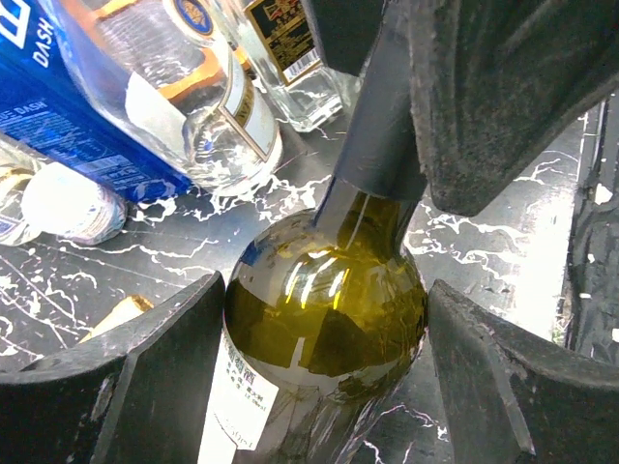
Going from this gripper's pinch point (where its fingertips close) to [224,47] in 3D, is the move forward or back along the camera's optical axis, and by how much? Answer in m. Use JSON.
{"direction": "forward", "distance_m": 0.106}

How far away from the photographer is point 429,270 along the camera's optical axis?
293 millimetres

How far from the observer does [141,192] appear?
0.37m

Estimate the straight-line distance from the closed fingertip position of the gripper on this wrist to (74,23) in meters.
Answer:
0.18

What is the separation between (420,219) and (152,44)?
0.669 ft

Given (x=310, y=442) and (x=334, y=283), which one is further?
(x=310, y=442)

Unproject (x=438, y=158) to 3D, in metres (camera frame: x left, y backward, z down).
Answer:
(-0.023, -0.074, -0.013)

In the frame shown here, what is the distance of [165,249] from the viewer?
0.36 m

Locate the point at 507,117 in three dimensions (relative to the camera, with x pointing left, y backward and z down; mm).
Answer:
(-34, -70, -20)

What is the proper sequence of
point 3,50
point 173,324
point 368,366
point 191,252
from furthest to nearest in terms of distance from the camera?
point 191,252
point 3,50
point 368,366
point 173,324

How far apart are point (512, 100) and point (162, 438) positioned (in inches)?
3.92

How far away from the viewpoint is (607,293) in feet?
0.84

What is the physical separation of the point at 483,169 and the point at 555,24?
26 mm

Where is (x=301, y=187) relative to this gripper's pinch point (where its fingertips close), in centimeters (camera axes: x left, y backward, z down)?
(1.2, -19.4, -5.6)

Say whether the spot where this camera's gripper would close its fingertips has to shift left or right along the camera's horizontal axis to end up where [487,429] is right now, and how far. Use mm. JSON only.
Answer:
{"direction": "right", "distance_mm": 34}

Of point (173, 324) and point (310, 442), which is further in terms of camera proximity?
point (310, 442)

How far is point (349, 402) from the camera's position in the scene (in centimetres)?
13.0

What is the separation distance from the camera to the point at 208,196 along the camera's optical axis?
366 mm

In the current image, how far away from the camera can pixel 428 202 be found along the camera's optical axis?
12.08 inches

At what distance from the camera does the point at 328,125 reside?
0.35 metres

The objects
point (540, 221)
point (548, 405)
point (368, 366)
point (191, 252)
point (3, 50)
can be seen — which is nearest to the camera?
point (548, 405)

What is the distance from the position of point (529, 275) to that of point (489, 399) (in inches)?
8.42

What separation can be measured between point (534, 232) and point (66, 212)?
356mm

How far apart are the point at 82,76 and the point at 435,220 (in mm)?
238

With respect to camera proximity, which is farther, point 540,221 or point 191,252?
point 191,252

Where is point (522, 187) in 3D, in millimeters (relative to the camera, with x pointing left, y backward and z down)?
(-153, -291, -32)

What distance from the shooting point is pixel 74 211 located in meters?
0.34
